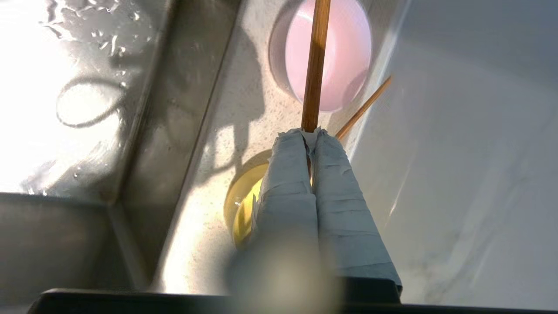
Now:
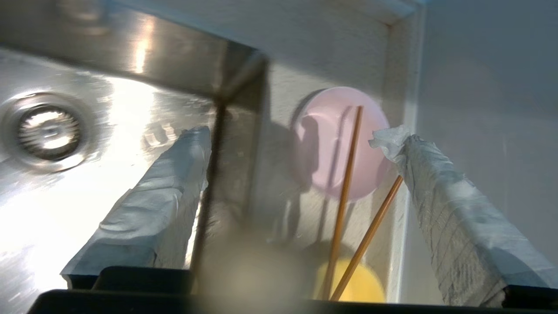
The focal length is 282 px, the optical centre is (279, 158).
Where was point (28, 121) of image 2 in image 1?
out of view
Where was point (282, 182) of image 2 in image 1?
[250, 85]
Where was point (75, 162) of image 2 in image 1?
out of view
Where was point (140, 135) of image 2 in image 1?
out of view
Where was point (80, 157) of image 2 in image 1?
out of view
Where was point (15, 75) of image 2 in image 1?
out of view
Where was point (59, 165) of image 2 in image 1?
out of view
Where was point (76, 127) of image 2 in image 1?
out of view
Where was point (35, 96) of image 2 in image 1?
out of view
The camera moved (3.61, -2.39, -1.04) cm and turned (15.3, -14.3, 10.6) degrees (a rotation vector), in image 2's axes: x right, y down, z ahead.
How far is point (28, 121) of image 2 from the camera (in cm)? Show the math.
Same point in image 1: out of view, so can't triangulate
Depth by eye ≈ 41.0 cm
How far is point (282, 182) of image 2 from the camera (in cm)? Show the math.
Same point in image 1: (250, 85)
Lens distortion: small
Without the rotation = (250, 85) rotated by (-15.3, 14.3, -10.6) degrees = (315, 162)
Shift in x = 315 - 282 = 33 px
Pixels from centre = 315 - 279 = 36 px
Depth = (focal length * move right - pixels from centre * move ahead) / shift = (282 * 3.61 - 36 * (-1.04)) / 33 = (1018.02 - (-37.44)) / 33 = 1055.46 / 33 = 32.0 cm
